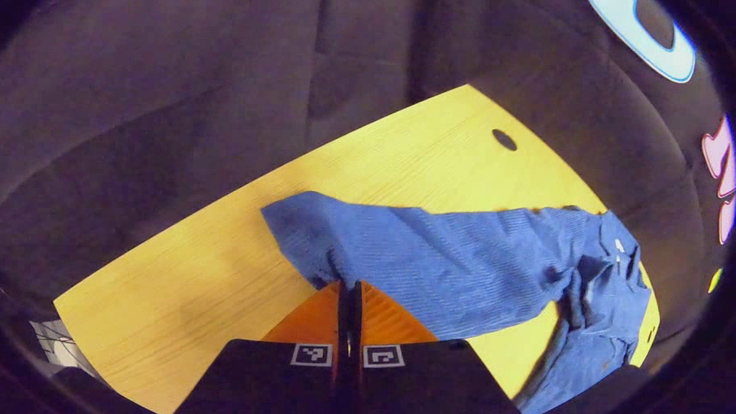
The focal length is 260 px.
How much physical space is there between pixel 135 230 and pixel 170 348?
0.572 metres

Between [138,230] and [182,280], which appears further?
[138,230]

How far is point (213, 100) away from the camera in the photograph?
1.364 feet

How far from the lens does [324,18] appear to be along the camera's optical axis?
0.412m

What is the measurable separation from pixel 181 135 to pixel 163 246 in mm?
400

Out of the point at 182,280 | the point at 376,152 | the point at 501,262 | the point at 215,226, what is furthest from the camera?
the point at 376,152

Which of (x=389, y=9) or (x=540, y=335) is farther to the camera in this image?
(x=389, y=9)

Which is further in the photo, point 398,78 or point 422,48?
point 398,78

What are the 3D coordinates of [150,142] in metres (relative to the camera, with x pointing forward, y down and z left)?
(0.370, -0.142, 0.436)

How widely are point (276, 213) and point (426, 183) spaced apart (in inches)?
5.96

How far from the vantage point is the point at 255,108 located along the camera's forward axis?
1.660 ft

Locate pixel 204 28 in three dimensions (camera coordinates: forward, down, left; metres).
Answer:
(0.271, -0.347, 0.276)

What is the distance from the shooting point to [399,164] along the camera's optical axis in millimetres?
263

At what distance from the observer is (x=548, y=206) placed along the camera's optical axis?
0.302 meters

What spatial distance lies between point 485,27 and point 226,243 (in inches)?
22.72

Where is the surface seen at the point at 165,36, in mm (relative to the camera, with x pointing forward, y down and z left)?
(233, -316, 328)

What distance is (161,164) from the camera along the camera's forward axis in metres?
0.423

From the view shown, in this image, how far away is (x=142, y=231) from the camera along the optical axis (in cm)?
48.3

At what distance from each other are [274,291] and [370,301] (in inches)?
3.39

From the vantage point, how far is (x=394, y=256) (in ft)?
0.660

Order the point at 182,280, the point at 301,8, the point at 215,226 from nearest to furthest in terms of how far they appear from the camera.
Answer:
the point at 182,280, the point at 215,226, the point at 301,8

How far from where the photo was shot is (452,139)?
31.7 cm

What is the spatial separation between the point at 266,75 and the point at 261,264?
48.2 centimetres
